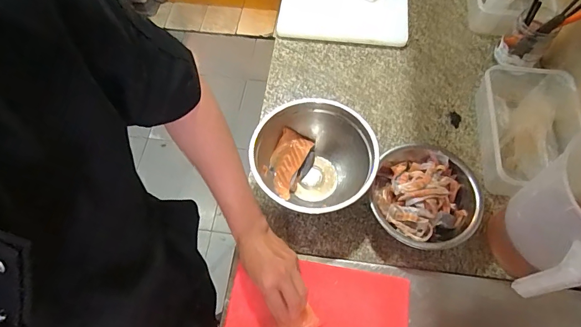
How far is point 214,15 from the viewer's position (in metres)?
2.289

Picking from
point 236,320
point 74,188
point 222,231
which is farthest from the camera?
point 222,231

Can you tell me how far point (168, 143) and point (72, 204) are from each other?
1.621 meters

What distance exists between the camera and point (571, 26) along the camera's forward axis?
68.9 cm

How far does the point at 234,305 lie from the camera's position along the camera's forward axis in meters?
0.593

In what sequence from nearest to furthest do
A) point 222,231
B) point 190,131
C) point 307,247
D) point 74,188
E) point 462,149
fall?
point 74,188 → point 190,131 → point 307,247 → point 462,149 → point 222,231

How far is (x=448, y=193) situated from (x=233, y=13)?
203.5cm

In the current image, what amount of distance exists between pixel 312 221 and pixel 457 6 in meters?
0.661

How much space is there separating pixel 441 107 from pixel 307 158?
1.039 ft

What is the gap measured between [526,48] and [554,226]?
410mm

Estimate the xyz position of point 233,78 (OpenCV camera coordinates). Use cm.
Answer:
(-31.1, -46.5, 204.5)

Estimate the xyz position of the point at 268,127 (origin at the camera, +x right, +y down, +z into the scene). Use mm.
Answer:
(-43, -69, 714)

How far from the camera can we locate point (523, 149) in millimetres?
727

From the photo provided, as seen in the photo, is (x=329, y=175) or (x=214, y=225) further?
(x=214, y=225)

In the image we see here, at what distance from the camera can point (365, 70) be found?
846mm

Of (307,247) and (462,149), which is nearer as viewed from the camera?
(307,247)

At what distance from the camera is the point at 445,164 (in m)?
0.659

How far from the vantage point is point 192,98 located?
0.483m

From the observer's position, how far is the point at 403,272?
0.637 metres

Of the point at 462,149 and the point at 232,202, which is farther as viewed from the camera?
the point at 462,149

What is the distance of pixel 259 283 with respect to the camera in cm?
55.0

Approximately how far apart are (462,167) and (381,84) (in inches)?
10.52

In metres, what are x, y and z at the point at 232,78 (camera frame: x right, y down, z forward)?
(-0.317, -0.465, 2.044)
